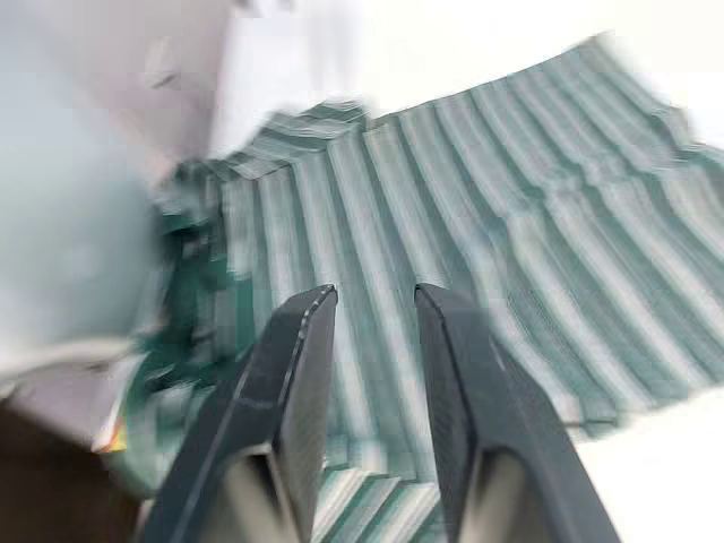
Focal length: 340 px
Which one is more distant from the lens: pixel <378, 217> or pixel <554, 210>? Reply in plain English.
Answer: Between pixel <378, 217> and pixel <554, 210>, the one lying at greater depth is pixel <378, 217>.
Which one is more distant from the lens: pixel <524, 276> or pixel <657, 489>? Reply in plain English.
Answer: Between pixel <524, 276> and pixel <657, 489>, the one lying at greater depth is pixel <524, 276>.
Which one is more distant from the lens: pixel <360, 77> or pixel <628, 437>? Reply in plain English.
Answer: Between pixel <360, 77> and pixel <628, 437>, the one lying at greater depth is pixel <360, 77>.
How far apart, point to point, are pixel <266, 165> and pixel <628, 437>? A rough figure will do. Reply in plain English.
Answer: The straight-line distance between pixel <266, 165> and pixel <628, 437> is 14 inches.
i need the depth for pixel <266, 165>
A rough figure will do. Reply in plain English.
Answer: Looking through the camera, pixel <266, 165> is about 14 inches away.
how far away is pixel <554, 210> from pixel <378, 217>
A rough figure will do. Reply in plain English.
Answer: The straight-line distance between pixel <378, 217> and pixel <554, 210> is 5 inches.
